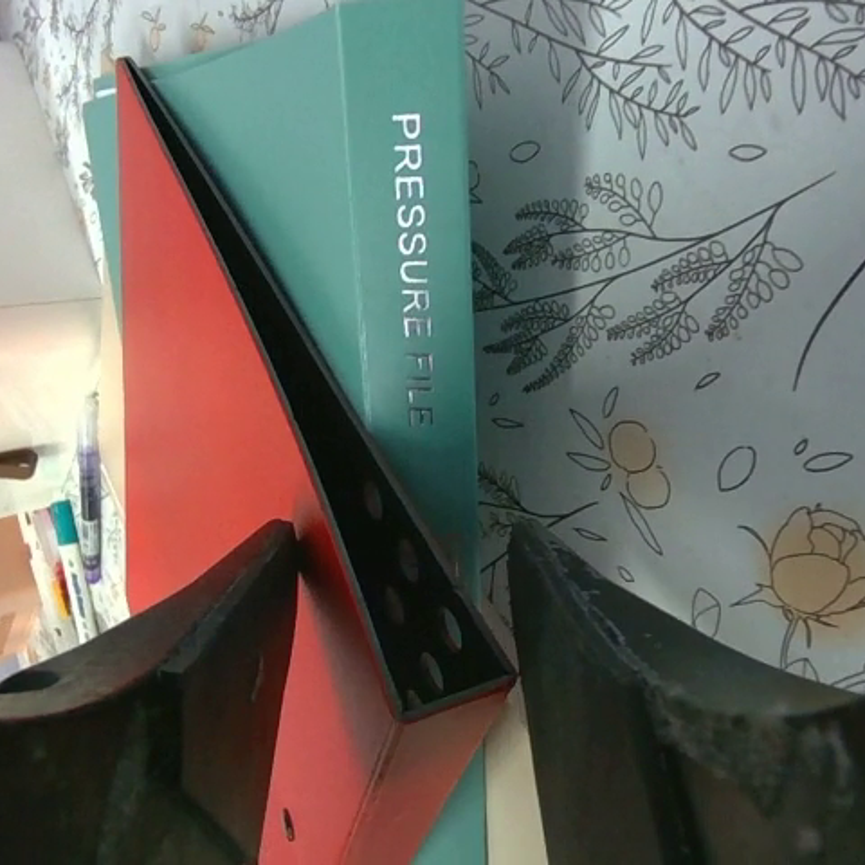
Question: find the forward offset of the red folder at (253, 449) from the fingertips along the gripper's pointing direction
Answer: About 2.2 cm

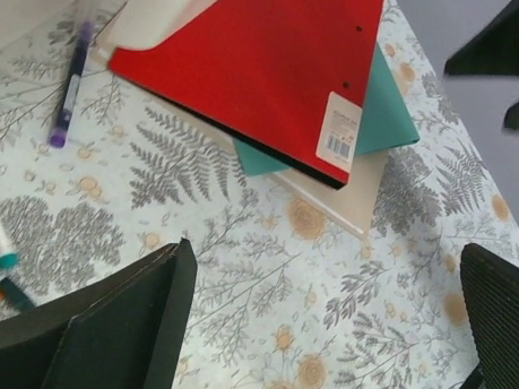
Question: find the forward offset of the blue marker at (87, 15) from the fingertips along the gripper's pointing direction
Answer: About 28.1 cm

